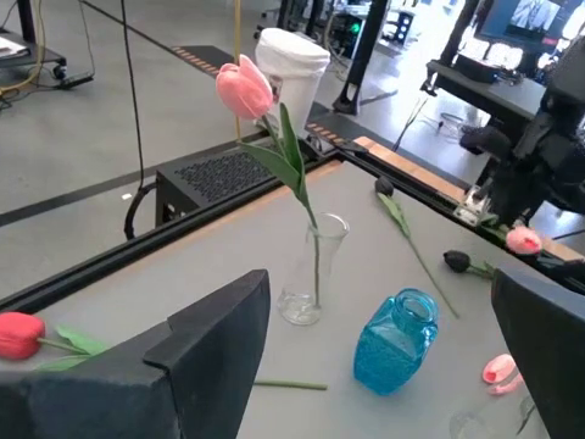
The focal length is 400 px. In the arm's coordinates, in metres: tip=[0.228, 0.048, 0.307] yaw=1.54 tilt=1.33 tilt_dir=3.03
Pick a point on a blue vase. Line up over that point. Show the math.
Blue vase: at (401, 329)
Where the gripper would land: below the picture
Offset right in the picture ≈ 0.116 m
Offset up in the picture ≈ 0.185 m
Picture right, in the arm's axes = (cos(yaw), sin(yaw)) = (cos(1.54), sin(1.54)) = (0.031, 1.000)
Picture up, in the arm's axes = (-sin(yaw), cos(yaw)) = (-1.000, 0.031)
Move = offset right · picture right + offset up · picture up = 0.116 · (0.031, 1.000) + 0.185 · (-1.000, 0.031) = (-0.181, 0.122) m
Goal = tip + move = (0.228, 0.048) + (-0.181, 0.122) = (0.047, 0.170) m
Length of the move = √((-0.181)² + 0.122²) = 0.218 m
Already lined up (within 0.02 m)? 0.218 ≥ 0.02, so no
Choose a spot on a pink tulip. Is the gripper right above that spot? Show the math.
Pink tulip: at (244, 89)
Where the gripper would land: below the picture
Offset right in the picture ≈ -0.077 m
Offset up in the picture ≈ 0.206 m
Picture right, in the arm's axes = (cos(yaw), sin(yaw)) = (cos(1.54), sin(1.54)) = (0.031, 1.000)
Picture up, in the arm's axes = (-sin(yaw), cos(yaw)) = (-1.000, 0.031)
Move = offset right · picture right + offset up · picture up = -0.077 · (0.031, 1.000) + 0.206 · (-1.000, 0.031) = (-0.208, -0.071) m
Goal = tip + move = (0.228, 0.048) + (-0.208, -0.071) = (0.020, -0.023) m
Length of the move = √((-0.208)² + (-0.071)²) = 0.220 m
Lined up (within 0.02 m)? 0.220 ≥ 0.02, so no
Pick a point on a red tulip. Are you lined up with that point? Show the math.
Red tulip: at (16, 329)
Where the gripper would land: below the picture
Offset right in the picture ≈ -0.231 m
Offset up in the picture ≈ 0.161 m
Picture right, in the arm's axes = (cos(yaw), sin(yaw)) = (cos(1.54), sin(1.54)) = (0.031, 1.000)
Picture up, in the arm's axes = (-sin(yaw), cos(yaw)) = (-1.000, 0.031)
Move = offset right · picture right + offset up · picture up = -0.231 · (0.031, 1.000) + 0.161 · (-1.000, 0.031) = (-0.168, -0.226) m
Goal = tip + move = (0.228, 0.048) + (-0.168, -0.226) = (0.060, -0.178) m
Length of the move = √((-0.168)² + (-0.226)²) = 0.282 m
Lined up (within 0.02 m)? 0.282 ≥ 0.02, so no
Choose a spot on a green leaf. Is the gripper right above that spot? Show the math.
Green leaf: at (81, 342)
Where the gripper would land: below the picture
Offset right in the picture ≈ -0.180 m
Offset up in the picture ≈ 0.170 m
Picture right, in the arm's axes = (cos(yaw), sin(yaw)) = (cos(1.54), sin(1.54)) = (0.031, 1.000)
Picture up, in the arm's axes = (-sin(yaw), cos(yaw)) = (-1.000, 0.031)
Move = offset right · picture right + offset up · picture up = -0.180 · (0.031, 1.000) + 0.170 · (-1.000, 0.031) = (-0.176, -0.175) m
Goal = tip + move = (0.228, 0.048) + (-0.176, -0.175) = (0.052, -0.127) m
Length of the move = √((-0.176)² + (-0.175)²) = 0.248 m
Lined up (within 0.02 m)? 0.248 ≥ 0.02, so no
